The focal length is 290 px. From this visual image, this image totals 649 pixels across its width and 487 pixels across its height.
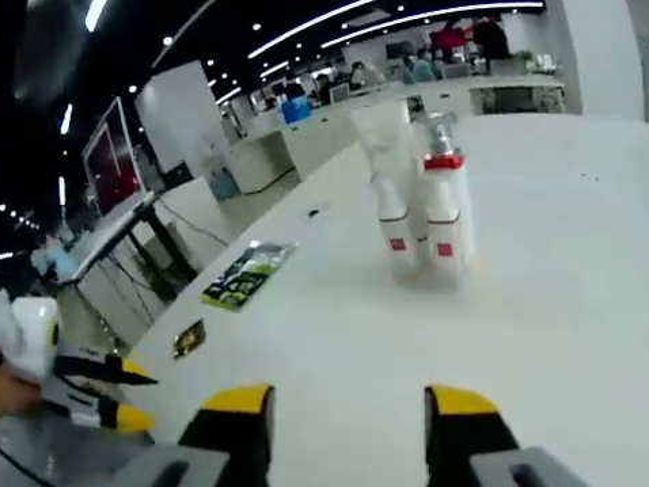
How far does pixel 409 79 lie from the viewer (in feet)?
13.002

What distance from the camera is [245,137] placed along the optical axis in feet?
12.815

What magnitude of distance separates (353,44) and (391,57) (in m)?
0.797

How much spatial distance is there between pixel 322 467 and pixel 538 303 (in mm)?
242

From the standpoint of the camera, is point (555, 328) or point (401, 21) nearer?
point (555, 328)

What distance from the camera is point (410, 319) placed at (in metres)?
0.264

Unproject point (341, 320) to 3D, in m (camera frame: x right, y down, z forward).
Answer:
(0.018, 0.083, 0.298)

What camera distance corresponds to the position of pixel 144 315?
1632mm

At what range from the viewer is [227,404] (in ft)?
0.267

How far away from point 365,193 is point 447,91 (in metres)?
2.018

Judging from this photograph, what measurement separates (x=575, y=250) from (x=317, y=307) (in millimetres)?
321

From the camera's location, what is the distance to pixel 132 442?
0.752ft

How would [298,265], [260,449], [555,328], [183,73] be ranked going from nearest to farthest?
1. [260,449]
2. [555,328]
3. [298,265]
4. [183,73]

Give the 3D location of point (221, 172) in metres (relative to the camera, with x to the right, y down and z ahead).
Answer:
(-1.672, -1.160, 4.340)

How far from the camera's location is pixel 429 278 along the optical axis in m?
0.300

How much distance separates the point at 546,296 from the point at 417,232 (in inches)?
5.91

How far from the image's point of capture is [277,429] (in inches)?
8.28

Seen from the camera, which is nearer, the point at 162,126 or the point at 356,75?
the point at 162,126

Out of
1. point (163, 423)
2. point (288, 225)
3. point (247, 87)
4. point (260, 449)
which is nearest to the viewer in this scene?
point (260, 449)

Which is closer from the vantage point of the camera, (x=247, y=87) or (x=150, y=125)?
(x=150, y=125)

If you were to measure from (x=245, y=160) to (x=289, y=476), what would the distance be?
403.0cm

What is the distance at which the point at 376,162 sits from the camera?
27.5 centimetres

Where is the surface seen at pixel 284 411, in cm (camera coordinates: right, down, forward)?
(-3.9, 15.2, 22.5)
